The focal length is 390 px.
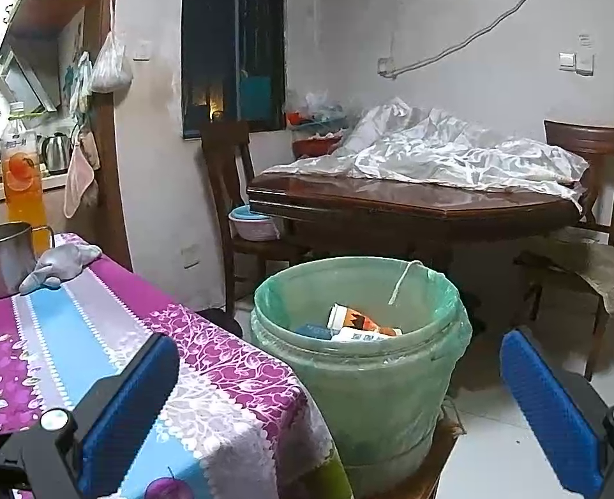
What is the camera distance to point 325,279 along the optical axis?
1.882 ft

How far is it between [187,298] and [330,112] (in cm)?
126.5

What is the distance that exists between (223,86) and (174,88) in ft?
1.215

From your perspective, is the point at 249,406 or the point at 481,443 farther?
the point at 481,443

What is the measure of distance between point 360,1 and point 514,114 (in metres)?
1.140

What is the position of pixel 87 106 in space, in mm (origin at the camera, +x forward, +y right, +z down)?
(1408, -955, -589)

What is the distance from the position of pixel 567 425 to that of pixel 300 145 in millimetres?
2285

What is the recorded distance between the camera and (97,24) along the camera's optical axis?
1294mm

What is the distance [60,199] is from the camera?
5.047 ft

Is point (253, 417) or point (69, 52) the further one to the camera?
point (69, 52)

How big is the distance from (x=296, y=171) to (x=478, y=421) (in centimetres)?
105.1

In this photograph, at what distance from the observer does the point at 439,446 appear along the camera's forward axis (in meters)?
0.519

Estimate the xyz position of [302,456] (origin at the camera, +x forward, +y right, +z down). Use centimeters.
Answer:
(32.7, -0.7, 19.2)

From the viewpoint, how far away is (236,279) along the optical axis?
1875 mm

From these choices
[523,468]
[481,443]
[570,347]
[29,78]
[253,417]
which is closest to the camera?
[253,417]

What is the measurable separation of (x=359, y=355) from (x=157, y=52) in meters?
1.687

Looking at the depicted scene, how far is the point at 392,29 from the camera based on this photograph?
190.1cm

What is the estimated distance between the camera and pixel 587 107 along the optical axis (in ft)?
4.451

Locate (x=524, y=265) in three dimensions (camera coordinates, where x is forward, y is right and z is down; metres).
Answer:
(1.297, 0.807, 0.067)

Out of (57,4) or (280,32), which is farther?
(280,32)

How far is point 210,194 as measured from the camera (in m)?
1.923

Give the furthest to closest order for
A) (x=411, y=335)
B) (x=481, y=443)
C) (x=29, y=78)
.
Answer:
(x=29, y=78) > (x=481, y=443) > (x=411, y=335)

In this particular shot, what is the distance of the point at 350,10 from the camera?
2.041 m
